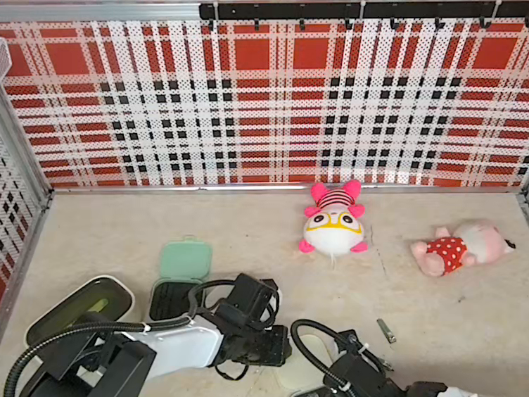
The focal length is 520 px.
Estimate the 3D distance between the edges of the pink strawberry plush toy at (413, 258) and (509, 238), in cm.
20.3
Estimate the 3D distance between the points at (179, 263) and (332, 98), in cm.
48.1
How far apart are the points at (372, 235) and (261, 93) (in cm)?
39.4
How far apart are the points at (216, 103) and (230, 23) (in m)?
0.190
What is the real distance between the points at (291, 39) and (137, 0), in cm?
28.9
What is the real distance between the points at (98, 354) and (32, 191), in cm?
80.2
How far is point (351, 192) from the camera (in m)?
1.140
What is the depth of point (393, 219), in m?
1.192
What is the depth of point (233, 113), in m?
1.131
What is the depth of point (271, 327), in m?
0.871
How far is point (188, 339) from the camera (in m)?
0.630
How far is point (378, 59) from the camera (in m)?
1.024
